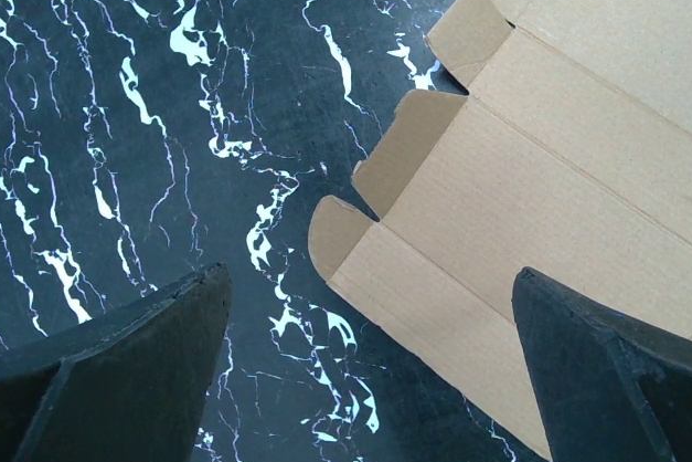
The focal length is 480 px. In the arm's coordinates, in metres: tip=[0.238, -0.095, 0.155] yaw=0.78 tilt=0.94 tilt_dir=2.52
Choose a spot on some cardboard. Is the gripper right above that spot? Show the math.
Cardboard: pixel (631, 168)
Where the gripper would land: (425, 258)
Offset right in the image ≈ 0.114 m
Offset up in the image ≈ 0.050 m
Image right, in the arm's axes = (cos(yaw), sin(yaw)) = (cos(0.78), sin(0.78)) = (0.711, 0.703)
Image up, in the arm's axes = (-sin(yaw), cos(yaw)) = (-0.703, 0.711)
Move = offset right × image right + offset up × image up = 0.114 × (0.711, 0.703) + 0.050 × (-0.703, 0.711) = (0.046, 0.116) m
Target = tip + move = (0.238, -0.095) + (0.046, 0.116) = (0.284, 0.021) m
Length of the move = √(0.046² + 0.116²) = 0.125 m
Lined up (within 0.02 m)? 0.125 ≥ 0.02, so no
